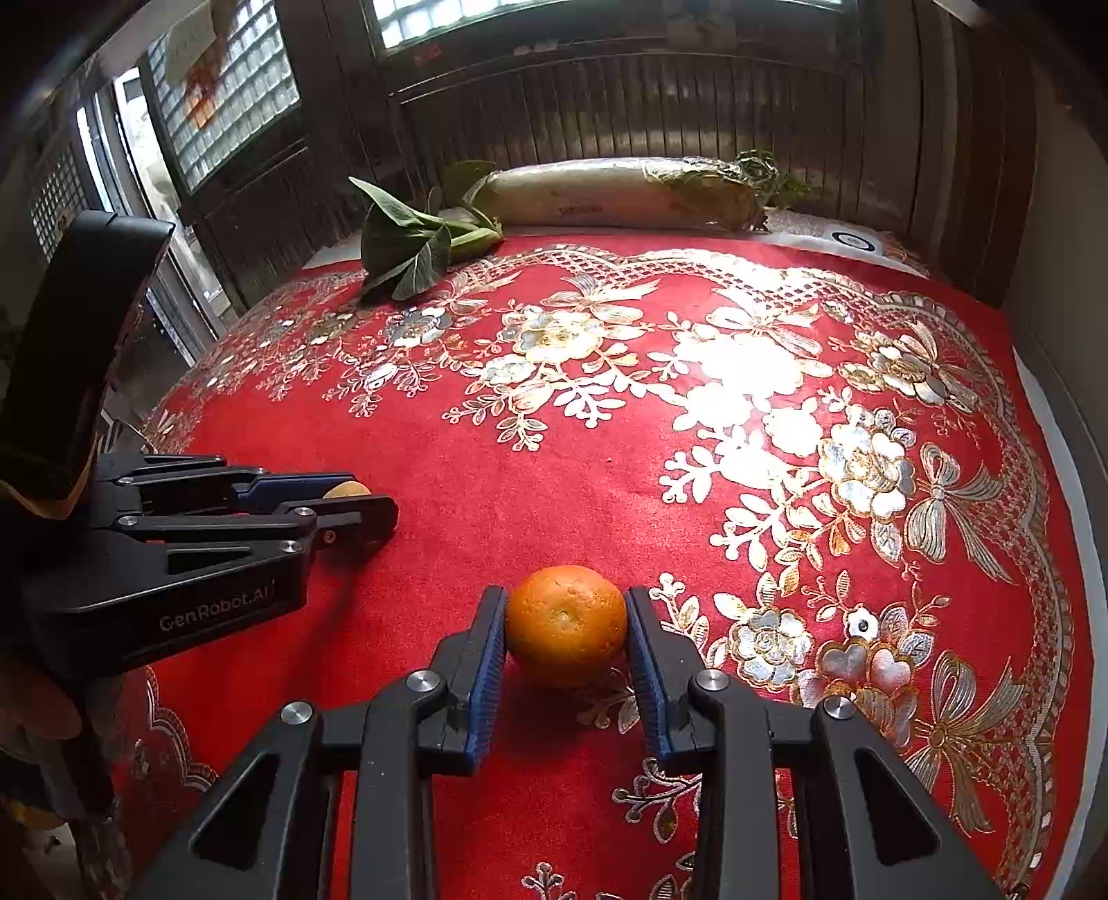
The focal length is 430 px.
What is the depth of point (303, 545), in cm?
11.3
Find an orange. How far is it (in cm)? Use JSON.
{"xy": [567, 617], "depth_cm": 10.4}
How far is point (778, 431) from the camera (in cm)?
17.0
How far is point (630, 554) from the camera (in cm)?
15.0
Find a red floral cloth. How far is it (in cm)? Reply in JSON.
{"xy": [802, 445], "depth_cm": 16.3}
